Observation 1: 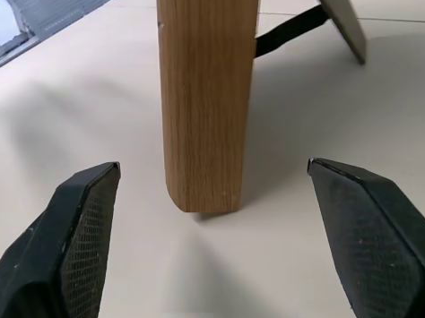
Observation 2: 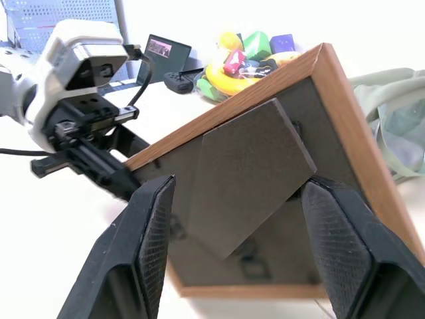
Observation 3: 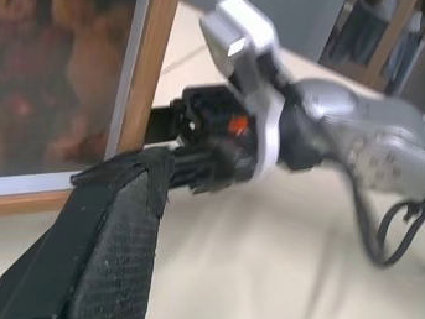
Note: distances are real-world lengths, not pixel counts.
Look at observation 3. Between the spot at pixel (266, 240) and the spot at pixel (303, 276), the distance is 0.037 meters.
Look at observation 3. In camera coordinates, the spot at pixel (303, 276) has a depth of 0.345 meters.
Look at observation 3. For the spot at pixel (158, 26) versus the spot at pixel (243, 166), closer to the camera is the spot at pixel (158, 26).
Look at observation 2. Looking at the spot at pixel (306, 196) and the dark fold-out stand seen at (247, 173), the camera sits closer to the spot at pixel (306, 196).
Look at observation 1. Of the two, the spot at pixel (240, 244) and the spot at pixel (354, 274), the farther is the spot at pixel (240, 244).
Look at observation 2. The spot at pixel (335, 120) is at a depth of 0.117 meters.
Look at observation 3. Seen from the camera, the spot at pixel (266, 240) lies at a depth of 0.362 meters.
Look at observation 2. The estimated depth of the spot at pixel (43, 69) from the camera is 0.183 meters.
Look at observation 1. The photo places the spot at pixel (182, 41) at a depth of 0.116 meters.
